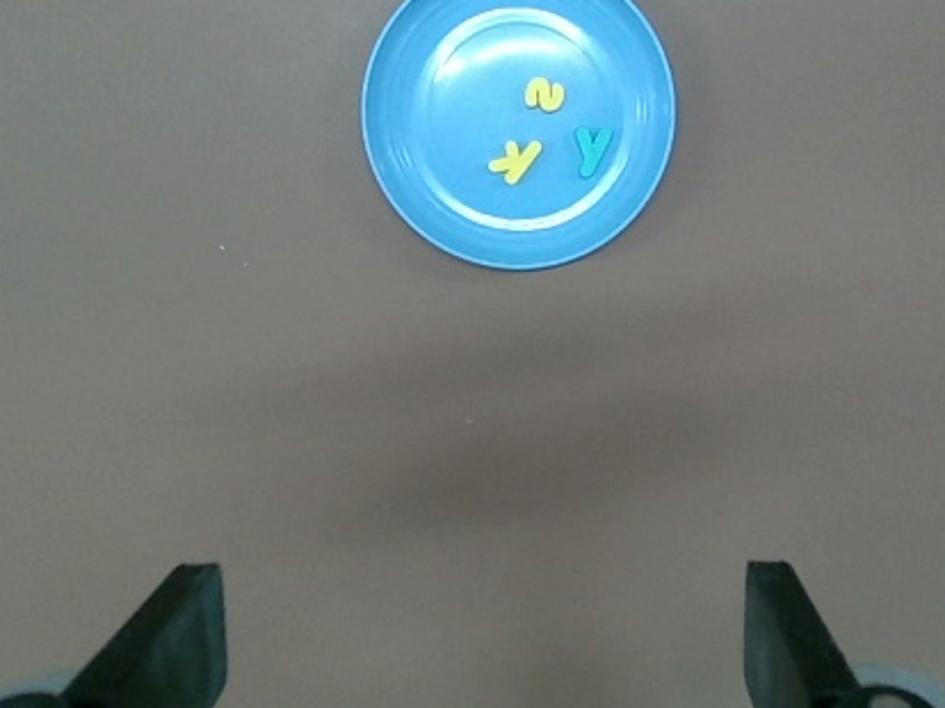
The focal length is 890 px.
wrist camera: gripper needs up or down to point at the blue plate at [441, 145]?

up

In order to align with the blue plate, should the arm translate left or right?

left

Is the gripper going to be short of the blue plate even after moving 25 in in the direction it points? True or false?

false

